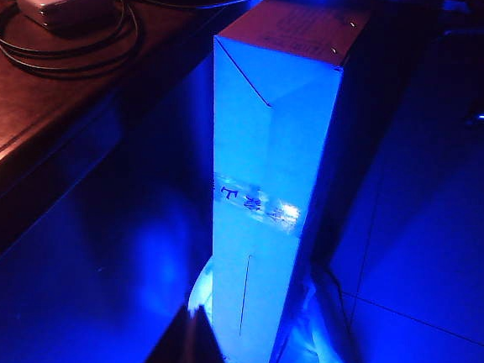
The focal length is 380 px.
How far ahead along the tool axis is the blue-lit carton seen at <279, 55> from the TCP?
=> About 249 millimetres
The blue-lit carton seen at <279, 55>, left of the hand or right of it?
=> Right
